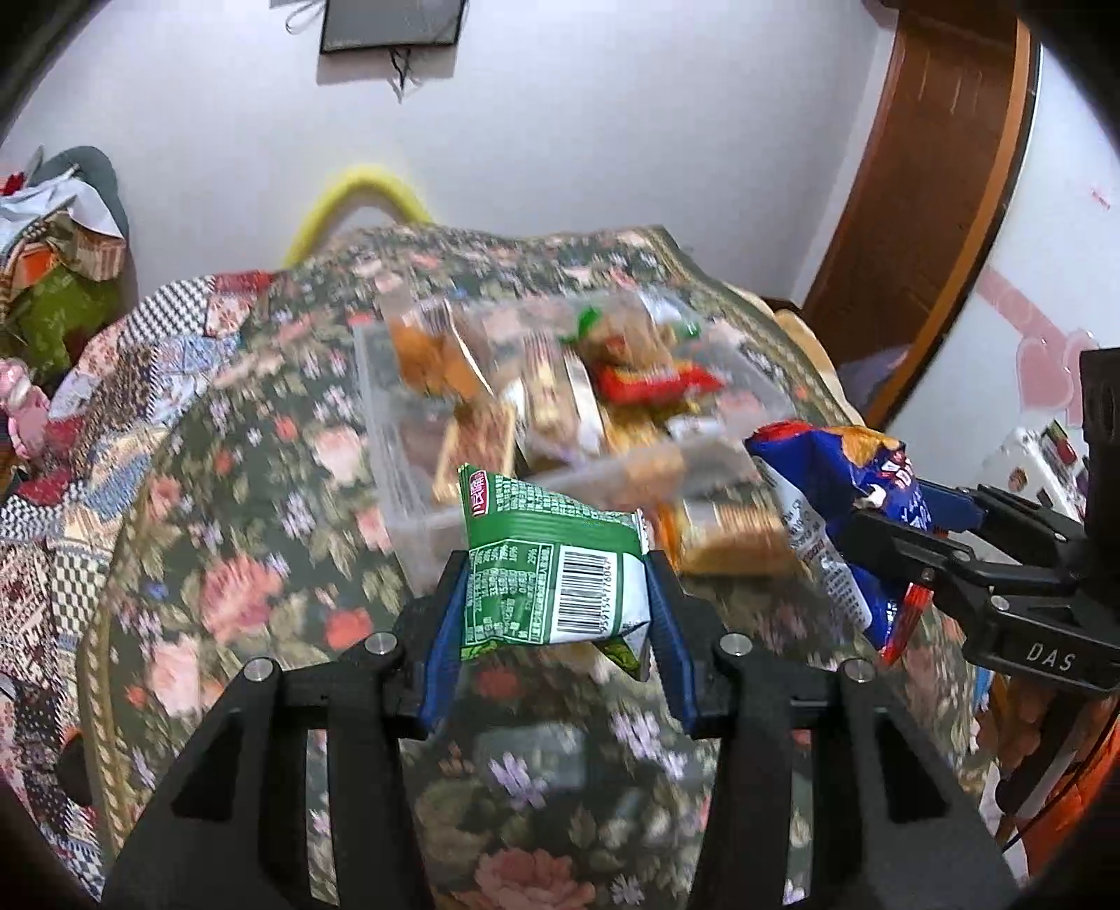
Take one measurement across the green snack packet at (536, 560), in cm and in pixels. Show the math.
Actual size ≈ 4.5 cm
Edges: (468, 562), (645, 559)
Apparent size = √((645 - 468)² + (562 - 559)²) = 177 px
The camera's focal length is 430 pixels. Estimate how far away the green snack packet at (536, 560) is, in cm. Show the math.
Depth = focal length · actual size / apparent size = 430 · 4.5 / 177 = 10.9 cm
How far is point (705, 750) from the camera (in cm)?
16.2
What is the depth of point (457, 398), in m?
0.225
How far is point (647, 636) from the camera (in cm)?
10.4
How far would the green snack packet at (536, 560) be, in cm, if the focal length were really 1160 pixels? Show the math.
Depth = focal length · actual size / apparent size = 1160 · 4.5 / 177 = 29.5 cm
